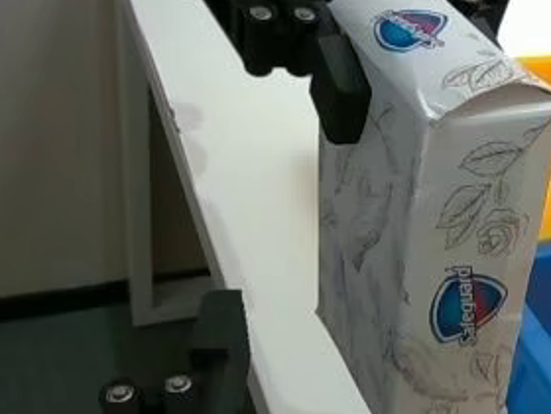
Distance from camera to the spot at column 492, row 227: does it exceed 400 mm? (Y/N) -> N
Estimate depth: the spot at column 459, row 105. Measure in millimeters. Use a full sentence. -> The camera is separated from the spot at column 459, row 105 by 153 mm.
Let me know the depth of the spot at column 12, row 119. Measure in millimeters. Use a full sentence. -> The z-distance from the camera to the spot at column 12, row 119 is 1099 mm.
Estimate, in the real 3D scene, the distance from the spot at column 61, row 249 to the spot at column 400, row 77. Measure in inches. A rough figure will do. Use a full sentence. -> The spot at column 61, row 249 and the spot at column 400, row 77 sit about 46 in from each other.
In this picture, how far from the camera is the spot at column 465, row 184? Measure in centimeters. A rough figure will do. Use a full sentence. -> The distance between the lens and the spot at column 465, row 184 is 16 cm.
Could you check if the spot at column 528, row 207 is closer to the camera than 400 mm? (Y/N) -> Y
